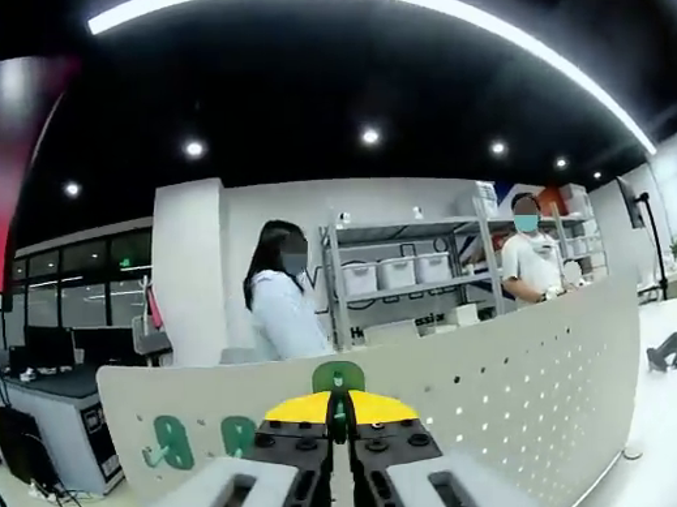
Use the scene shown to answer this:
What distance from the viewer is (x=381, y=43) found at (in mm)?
1742

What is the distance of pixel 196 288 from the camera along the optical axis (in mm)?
2189

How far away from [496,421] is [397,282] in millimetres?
2075

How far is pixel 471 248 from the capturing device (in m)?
3.065

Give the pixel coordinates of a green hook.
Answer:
[338,378]

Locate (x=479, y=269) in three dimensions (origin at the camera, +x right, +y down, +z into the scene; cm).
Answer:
(143.9, 15.0, 255.7)

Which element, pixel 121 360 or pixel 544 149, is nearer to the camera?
pixel 121 360

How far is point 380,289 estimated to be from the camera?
7.368 ft

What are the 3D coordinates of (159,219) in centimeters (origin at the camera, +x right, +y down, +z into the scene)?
(-174.0, -34.6, 227.4)

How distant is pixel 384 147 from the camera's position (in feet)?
9.720

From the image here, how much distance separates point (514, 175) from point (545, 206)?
78.3 centimetres

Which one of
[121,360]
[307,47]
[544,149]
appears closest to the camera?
[307,47]

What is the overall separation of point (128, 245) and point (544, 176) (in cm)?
647.4

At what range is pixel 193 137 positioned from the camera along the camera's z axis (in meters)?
2.346

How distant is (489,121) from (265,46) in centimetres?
254.2

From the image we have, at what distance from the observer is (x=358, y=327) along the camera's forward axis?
2657 millimetres

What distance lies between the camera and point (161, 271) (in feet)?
7.081

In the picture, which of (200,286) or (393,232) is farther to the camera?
(393,232)
